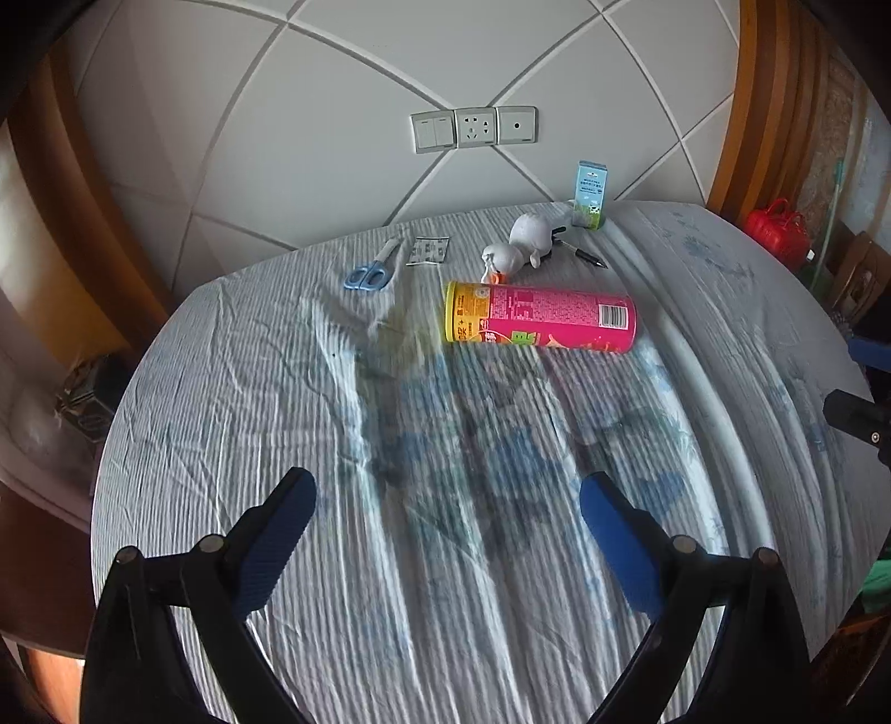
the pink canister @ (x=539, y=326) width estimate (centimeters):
6.1
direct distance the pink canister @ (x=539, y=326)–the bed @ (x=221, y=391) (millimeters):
407
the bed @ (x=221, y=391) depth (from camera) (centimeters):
39.0
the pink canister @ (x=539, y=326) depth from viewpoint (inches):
13.5
